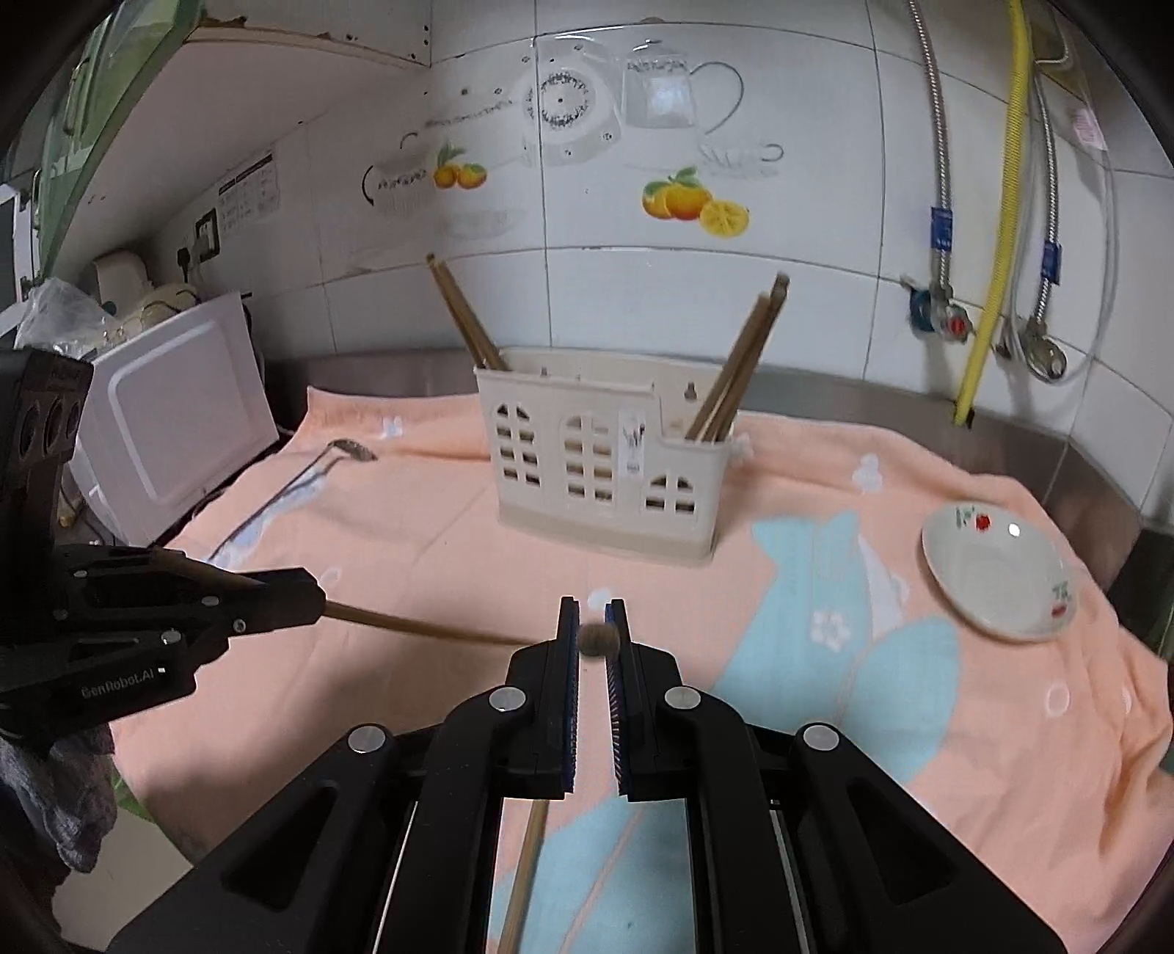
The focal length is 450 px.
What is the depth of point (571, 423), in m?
0.31
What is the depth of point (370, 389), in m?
0.53
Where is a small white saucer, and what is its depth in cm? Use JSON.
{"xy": [968, 538], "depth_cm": 32.3}
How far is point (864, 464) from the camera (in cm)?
39.4
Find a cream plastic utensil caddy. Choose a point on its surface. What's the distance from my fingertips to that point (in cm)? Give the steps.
Where the fingertips would meet: at (589, 623), depth ≈ 12.9 cm
Cream plastic utensil caddy: at (593, 455), depth ≈ 32.3 cm
Ahead = object depth - fingertip depth = 32.3 - 12.9 = 19.4 cm
Right of the fingertips ≈ 0.4 cm
Down from the fingertips ≈ -6.8 cm
Straight-line distance = √(ahead² + right² + down²) = √(19.4² + 0.4² + (-6.8)²) = 20.6 cm
